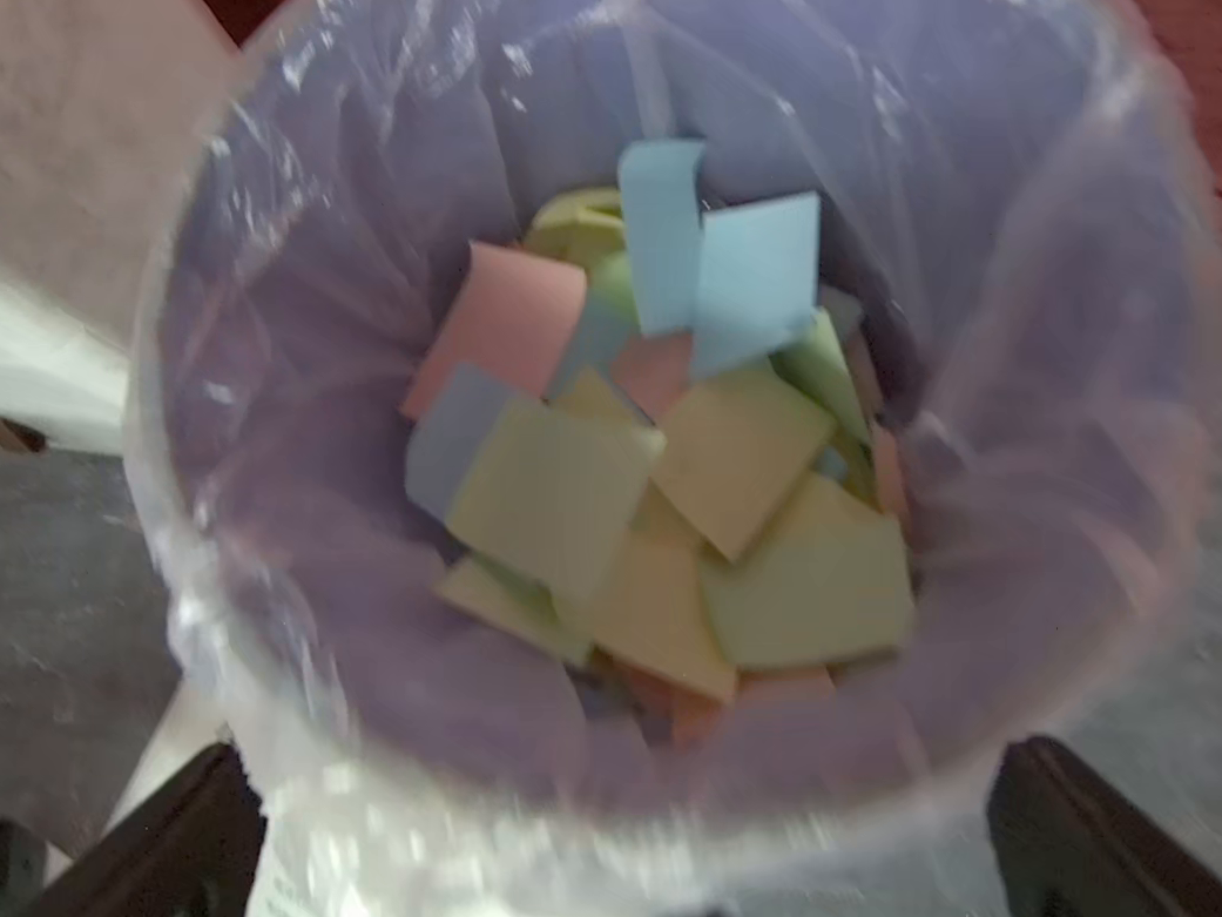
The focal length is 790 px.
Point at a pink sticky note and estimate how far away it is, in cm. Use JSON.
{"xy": [518, 305], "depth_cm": 30.7}
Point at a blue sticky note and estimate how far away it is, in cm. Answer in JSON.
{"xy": [659, 163], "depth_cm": 31.5}
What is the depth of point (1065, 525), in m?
0.159
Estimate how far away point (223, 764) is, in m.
0.088
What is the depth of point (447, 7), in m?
0.247
